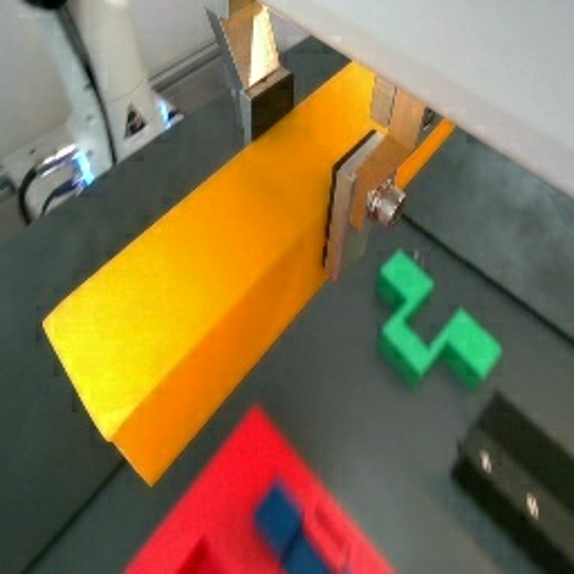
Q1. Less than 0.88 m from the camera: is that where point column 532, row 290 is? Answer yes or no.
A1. Yes.

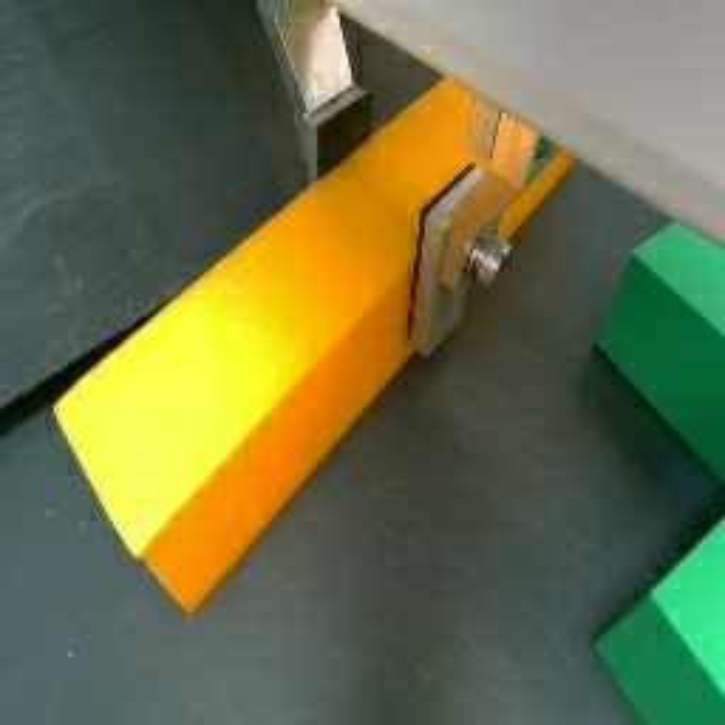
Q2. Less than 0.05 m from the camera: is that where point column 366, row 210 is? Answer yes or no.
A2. No.

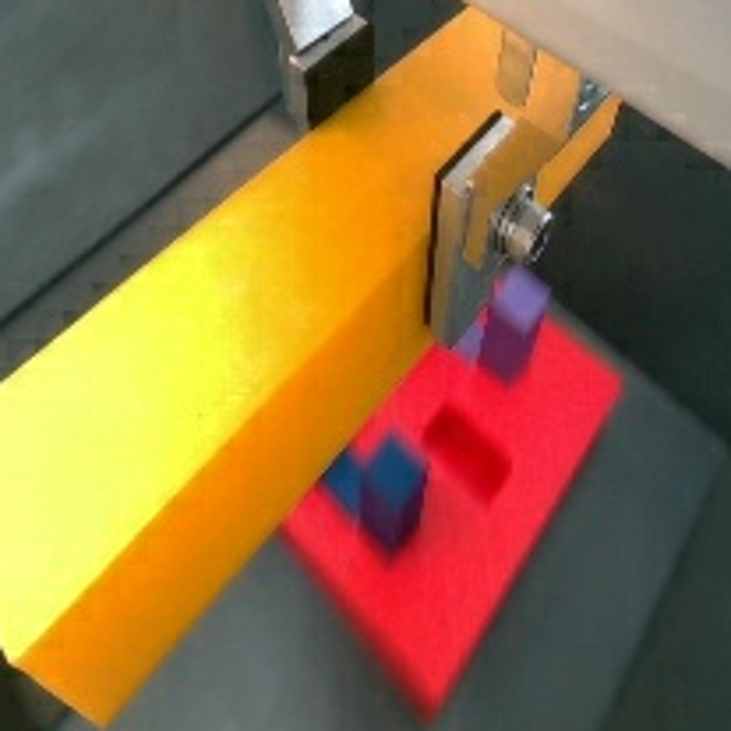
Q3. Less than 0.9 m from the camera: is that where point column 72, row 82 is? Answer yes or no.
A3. Yes.

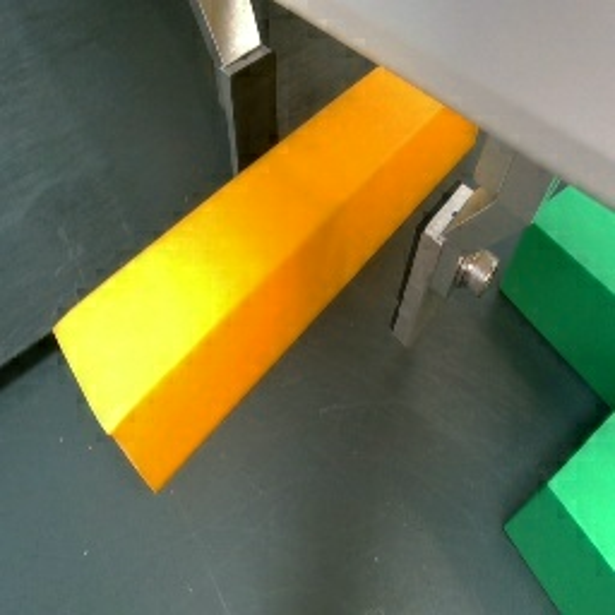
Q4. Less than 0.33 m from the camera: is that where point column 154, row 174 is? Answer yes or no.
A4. Yes.

